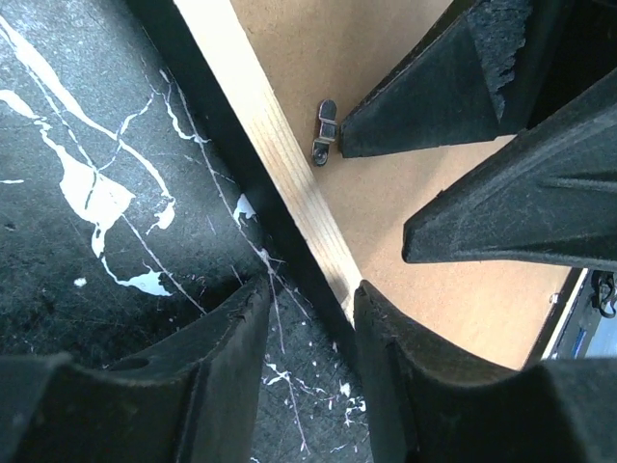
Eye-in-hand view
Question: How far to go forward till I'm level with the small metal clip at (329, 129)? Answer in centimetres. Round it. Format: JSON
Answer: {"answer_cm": 4}

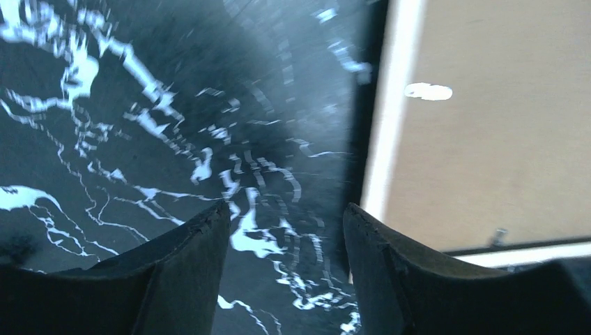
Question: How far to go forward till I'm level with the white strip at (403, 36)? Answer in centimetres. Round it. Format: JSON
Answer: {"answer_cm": 8}

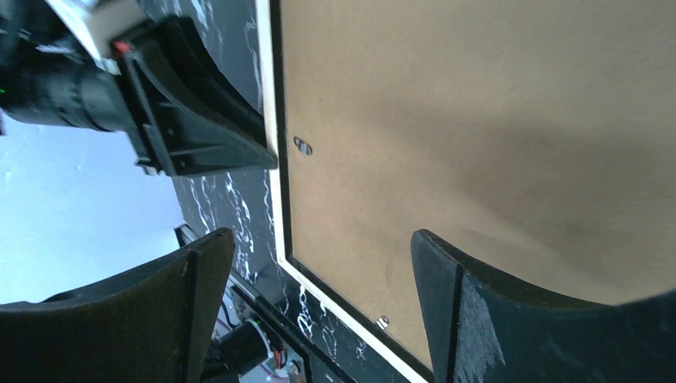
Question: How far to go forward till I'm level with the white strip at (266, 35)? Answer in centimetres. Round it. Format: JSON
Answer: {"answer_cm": 15}

